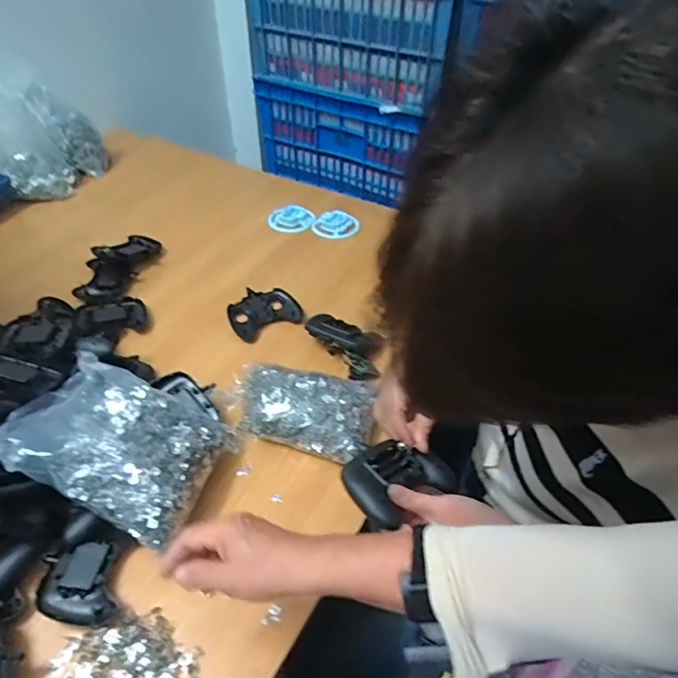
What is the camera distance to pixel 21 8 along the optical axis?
136.2 cm

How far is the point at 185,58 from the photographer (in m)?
1.593

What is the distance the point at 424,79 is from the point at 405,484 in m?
0.998

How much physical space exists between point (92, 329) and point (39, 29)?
1103 mm

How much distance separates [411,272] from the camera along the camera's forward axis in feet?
0.800

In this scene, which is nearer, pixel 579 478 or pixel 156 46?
pixel 579 478

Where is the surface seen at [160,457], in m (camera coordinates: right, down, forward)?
(-0.202, 0.137, 0.539)

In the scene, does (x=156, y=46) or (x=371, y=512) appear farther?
(x=156, y=46)

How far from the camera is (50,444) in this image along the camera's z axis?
0.524 meters

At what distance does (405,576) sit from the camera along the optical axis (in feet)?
1.086

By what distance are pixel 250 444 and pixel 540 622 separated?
1.453 ft

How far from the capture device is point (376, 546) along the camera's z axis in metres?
0.347

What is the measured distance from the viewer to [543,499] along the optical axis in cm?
50.1

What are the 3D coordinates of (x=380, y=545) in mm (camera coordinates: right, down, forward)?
(31, 155, 347)

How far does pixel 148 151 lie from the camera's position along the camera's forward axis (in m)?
1.277

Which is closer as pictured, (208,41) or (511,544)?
(511,544)

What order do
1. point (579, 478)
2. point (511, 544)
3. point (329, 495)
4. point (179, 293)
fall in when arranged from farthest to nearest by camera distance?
point (179, 293) → point (329, 495) → point (579, 478) → point (511, 544)

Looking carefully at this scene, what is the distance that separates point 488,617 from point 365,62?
4.073ft

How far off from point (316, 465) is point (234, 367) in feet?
0.734

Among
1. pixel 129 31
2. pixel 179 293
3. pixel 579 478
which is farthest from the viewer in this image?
pixel 129 31

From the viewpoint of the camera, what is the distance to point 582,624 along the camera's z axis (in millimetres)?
285

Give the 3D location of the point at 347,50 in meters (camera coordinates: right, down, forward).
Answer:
(0.021, -0.680, 1.221)

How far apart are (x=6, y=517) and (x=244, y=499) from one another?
0.876 ft
